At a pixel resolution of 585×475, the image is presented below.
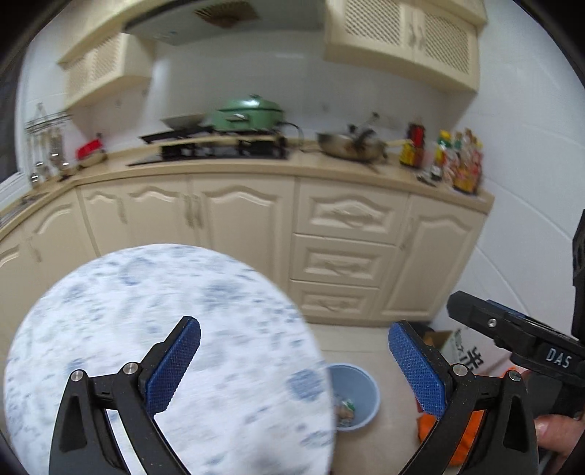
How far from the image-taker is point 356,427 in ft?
2.20

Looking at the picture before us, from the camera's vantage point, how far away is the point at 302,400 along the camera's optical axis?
211mm

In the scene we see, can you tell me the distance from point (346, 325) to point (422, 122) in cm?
127.4

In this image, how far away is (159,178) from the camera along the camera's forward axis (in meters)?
0.79

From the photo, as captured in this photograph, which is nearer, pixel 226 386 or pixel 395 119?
pixel 226 386

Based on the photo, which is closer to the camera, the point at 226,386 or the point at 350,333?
the point at 226,386

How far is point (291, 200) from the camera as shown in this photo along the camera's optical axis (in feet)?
2.73

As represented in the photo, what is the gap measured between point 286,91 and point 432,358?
4.490 feet

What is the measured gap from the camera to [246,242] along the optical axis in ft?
3.12

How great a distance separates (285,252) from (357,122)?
33.56 inches

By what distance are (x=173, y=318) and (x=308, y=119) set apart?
1.23m

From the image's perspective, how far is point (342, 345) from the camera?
3.530ft

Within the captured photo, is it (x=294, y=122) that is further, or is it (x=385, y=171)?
(x=294, y=122)

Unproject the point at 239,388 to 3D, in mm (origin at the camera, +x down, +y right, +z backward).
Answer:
(143, -61, -217)

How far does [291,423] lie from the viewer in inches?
7.39

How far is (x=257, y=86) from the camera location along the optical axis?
1024 mm

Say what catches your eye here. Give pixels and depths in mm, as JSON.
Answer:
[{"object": "green pot", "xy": [249, 113], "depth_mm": 738}, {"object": "pan", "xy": [351, 144], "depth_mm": 833}, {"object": "light blue trash bin", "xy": [357, 396], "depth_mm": 752}, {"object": "blue-flecked white cloth", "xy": [146, 329], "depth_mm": 262}]

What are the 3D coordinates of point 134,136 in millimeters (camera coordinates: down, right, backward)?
(-856, -1140, -1157)
